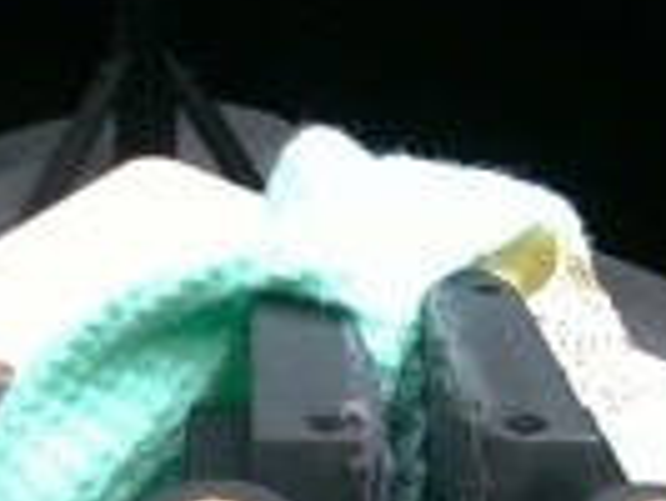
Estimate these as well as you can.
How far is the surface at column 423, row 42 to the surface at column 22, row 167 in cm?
The 3D distance between the surface at column 423, row 42 and the surface at column 22, row 167 comes to 85 cm.
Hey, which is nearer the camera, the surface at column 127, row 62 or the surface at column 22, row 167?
Of the surface at column 127, row 62 and the surface at column 22, row 167, the lower depth value goes to the surface at column 127, row 62.
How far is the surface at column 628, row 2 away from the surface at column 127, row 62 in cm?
The Euclidean distance from the surface at column 628, row 2 to the surface at column 127, row 62 measures 78 cm.
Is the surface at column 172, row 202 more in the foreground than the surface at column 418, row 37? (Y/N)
Y
